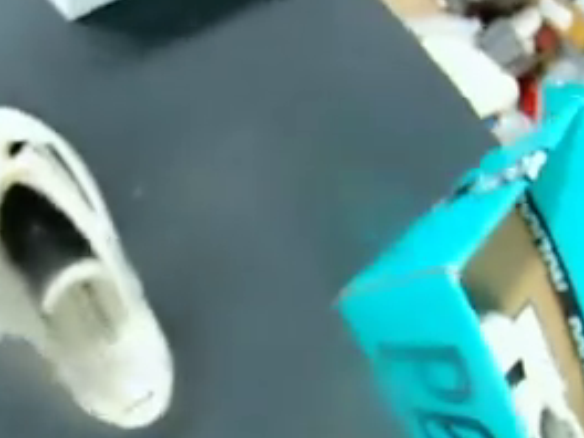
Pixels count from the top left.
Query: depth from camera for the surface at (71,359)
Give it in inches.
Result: 11.2 inches.
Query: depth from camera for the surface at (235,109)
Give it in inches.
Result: 16.6 inches.
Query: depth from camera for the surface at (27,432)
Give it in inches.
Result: 11.2 inches.
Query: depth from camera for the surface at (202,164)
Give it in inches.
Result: 15.5 inches.
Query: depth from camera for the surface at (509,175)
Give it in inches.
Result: 13.3 inches.
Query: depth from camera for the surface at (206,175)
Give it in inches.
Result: 15.5 inches.
